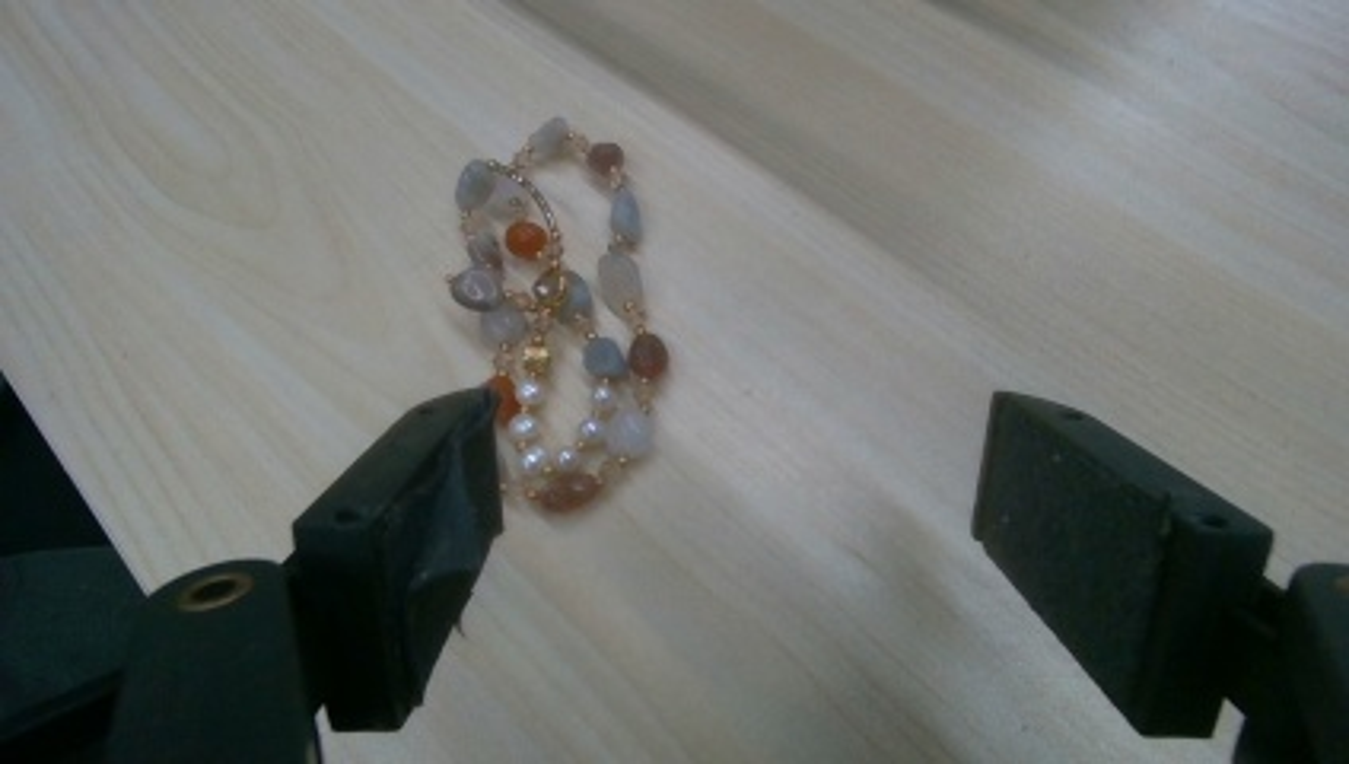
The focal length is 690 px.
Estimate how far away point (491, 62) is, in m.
0.177
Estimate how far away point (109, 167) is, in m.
0.172
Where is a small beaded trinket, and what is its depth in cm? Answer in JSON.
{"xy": [558, 479], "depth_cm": 12.9}
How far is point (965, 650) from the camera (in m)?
0.115
